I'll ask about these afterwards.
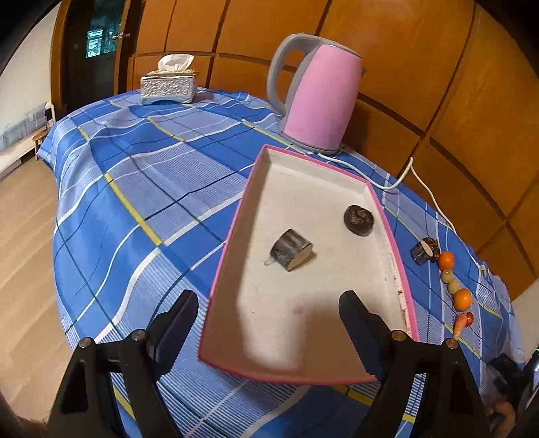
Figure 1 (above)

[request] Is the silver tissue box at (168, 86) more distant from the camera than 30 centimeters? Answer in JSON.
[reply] {"answer": true}
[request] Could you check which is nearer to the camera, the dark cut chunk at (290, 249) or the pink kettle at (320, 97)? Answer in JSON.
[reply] {"answer": "dark cut chunk"}
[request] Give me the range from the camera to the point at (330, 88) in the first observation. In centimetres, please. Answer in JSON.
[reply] {"answer_cm": 30.2}
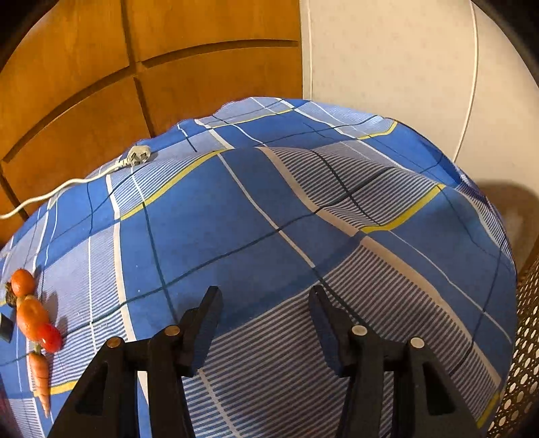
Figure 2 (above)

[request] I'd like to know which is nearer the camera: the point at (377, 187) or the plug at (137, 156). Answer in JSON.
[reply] {"answer": "point at (377, 187)"}
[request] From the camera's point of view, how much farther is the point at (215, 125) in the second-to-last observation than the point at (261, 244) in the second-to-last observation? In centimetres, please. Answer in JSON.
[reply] {"answer_cm": 18.9}
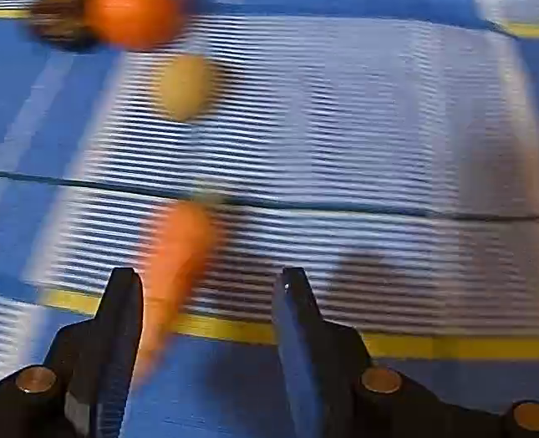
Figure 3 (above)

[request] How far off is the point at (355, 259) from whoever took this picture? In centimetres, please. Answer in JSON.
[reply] {"answer_cm": 16.5}
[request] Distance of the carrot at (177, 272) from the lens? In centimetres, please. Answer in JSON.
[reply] {"answer_cm": 14.9}
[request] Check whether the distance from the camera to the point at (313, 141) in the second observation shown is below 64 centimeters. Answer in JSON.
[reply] {"answer": true}
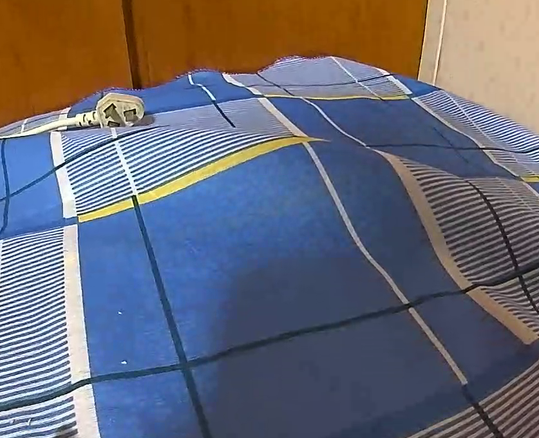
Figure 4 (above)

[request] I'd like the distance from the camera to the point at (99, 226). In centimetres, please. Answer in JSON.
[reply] {"answer_cm": 19.0}
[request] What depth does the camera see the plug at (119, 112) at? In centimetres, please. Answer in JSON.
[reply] {"answer_cm": 28.2}
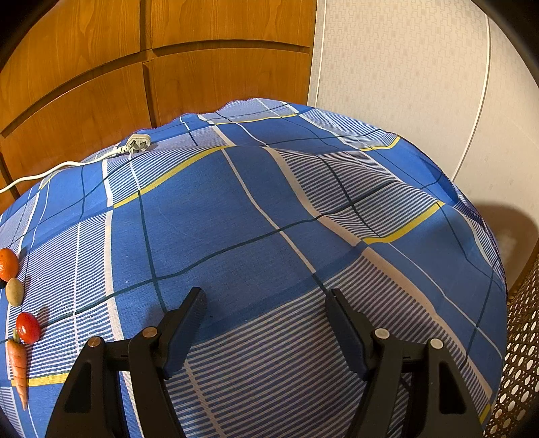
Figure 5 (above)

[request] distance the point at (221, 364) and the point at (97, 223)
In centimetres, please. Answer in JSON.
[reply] {"answer_cm": 17.2}
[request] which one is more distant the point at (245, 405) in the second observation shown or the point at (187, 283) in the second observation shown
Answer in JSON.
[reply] {"answer": "point at (187, 283) in the second observation shown"}
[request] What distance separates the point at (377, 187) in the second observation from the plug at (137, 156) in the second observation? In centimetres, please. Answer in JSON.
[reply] {"answer_cm": 30.9}
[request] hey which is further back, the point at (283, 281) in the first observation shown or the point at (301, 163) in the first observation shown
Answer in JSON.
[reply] {"answer": "point at (301, 163) in the first observation shown"}
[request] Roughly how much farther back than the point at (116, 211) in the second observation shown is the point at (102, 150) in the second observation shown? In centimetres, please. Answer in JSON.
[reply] {"answer_cm": 9.9}
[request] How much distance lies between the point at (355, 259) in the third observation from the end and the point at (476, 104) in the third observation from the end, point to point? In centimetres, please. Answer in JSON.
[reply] {"answer_cm": 8.8}
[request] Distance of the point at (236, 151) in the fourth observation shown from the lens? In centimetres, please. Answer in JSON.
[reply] {"answer_cm": 21.4}
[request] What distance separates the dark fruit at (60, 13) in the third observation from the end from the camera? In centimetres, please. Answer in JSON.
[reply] {"answer_cm": 21.5}
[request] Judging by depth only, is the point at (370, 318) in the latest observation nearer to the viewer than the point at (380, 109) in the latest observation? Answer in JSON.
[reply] {"answer": true}
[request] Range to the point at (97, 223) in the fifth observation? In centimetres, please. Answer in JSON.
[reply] {"answer_cm": 15.2}
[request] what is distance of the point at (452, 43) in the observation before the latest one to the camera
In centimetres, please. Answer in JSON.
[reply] {"answer_cm": 48.1}
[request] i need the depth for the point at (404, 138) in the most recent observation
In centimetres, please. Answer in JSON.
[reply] {"answer_cm": 31.8}
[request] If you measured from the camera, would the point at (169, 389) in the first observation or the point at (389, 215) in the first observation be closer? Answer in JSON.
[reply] {"answer": "point at (169, 389) in the first observation"}
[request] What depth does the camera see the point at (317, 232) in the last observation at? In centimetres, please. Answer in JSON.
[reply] {"answer_cm": 15.6}
